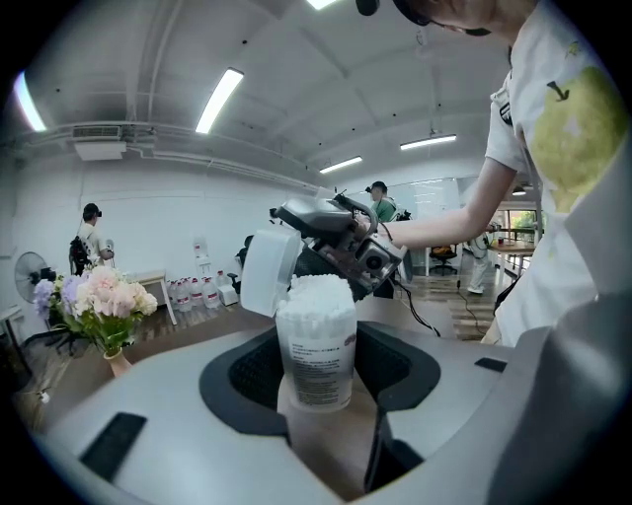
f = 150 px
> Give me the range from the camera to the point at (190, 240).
About 2.285m.
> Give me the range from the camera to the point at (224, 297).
About 2.091m.
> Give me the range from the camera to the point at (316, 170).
About 3.788m.
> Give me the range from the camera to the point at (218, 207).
About 2.734m.
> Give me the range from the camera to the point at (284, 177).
About 3.520m.
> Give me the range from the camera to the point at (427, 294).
About 2.109m.
